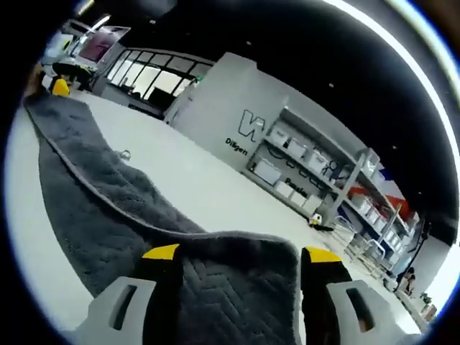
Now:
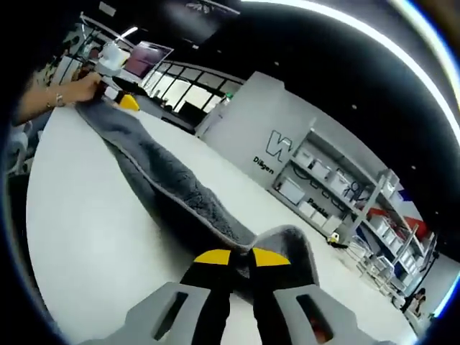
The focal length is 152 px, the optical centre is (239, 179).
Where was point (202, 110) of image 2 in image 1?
[172, 94]
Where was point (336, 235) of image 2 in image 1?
[318, 216]
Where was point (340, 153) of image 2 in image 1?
[317, 131]
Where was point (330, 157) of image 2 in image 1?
[306, 135]
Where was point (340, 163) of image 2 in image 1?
[317, 141]
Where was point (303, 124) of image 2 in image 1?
[276, 102]
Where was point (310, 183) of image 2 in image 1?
[286, 163]
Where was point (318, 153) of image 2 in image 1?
[292, 131]
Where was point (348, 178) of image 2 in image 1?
[326, 156]
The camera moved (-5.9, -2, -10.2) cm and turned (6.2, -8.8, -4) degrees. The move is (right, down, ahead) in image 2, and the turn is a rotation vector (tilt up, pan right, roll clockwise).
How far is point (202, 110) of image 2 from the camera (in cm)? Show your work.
Match in image 1: (172, 94)
Lens distortion: too large to triangulate
Depth by eye ≈ 381.6 cm
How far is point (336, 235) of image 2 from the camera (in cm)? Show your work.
Match in image 1: (318, 216)
Lens distortion: too large to triangulate
Depth by eye ≈ 86.2 cm
